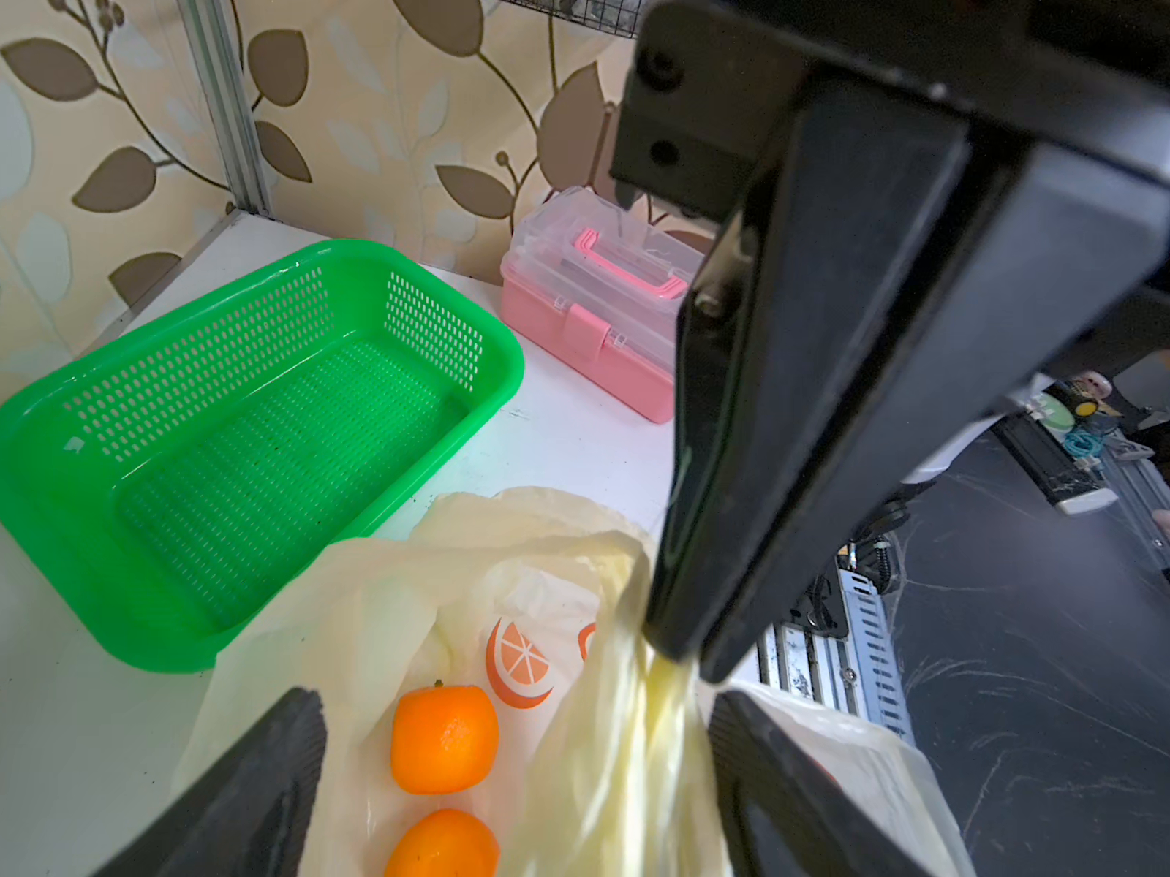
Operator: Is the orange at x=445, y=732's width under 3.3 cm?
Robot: No
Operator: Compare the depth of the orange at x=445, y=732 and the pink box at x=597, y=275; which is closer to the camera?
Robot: The orange
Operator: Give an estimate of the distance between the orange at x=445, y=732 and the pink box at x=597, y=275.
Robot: 42.2 cm
